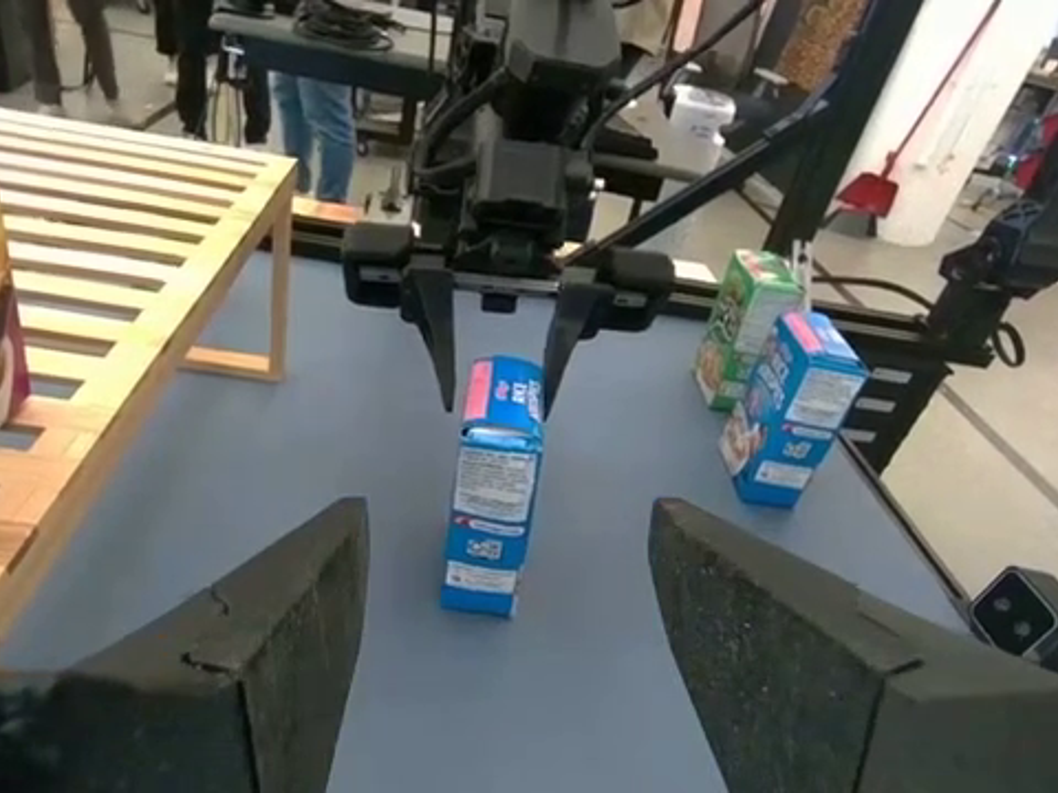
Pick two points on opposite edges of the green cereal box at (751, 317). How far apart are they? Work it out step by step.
True size ≈ 13.8 cm
Edges: (713, 408), (777, 256)
Size in the image = √((777 - 713)² + (408 - 256)²) = 165 px
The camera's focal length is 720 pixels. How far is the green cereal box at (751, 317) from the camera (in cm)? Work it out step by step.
Distance = focal length · true size / size in the image = 720 · 13.8 / 165 = 60.2 cm
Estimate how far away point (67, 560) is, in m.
0.383
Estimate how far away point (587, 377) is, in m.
0.637
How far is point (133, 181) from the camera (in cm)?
38.8
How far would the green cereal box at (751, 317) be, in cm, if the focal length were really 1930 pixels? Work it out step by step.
Distance = focal length · true size / size in the image = 1930 · 13.8 / 165 = 161.4 cm
